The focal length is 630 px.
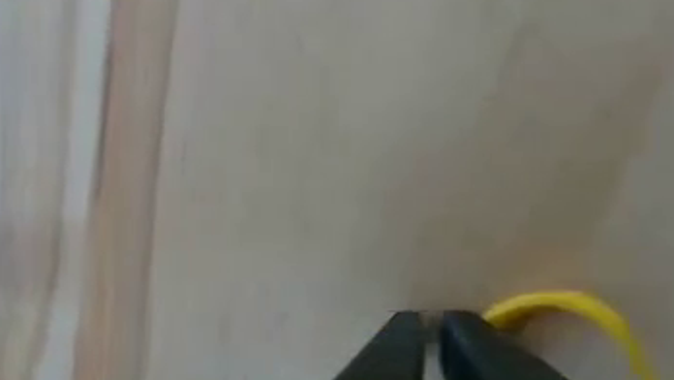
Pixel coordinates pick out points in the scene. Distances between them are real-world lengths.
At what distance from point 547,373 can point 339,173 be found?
4.3 centimetres

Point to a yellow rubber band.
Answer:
[585, 328]

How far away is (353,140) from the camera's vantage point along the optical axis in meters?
0.098

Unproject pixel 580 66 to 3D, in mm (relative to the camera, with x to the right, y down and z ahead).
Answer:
(34, -17, 85)

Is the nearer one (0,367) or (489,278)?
(489,278)

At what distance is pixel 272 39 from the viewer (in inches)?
3.82

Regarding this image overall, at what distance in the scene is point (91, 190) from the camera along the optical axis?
0.114 m

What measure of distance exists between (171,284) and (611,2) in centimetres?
8.5

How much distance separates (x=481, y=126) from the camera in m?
0.091

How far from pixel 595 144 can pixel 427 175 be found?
0.98 inches

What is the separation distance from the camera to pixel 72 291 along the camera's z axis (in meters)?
0.122

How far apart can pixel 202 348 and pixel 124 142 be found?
4.0 cm

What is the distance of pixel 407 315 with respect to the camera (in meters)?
0.100

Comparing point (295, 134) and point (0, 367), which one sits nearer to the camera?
point (295, 134)

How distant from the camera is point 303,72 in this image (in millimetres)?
97

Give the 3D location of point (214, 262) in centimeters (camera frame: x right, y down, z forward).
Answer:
(-2.1, 1.3, 11.1)

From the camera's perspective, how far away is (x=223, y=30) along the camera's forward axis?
99 mm
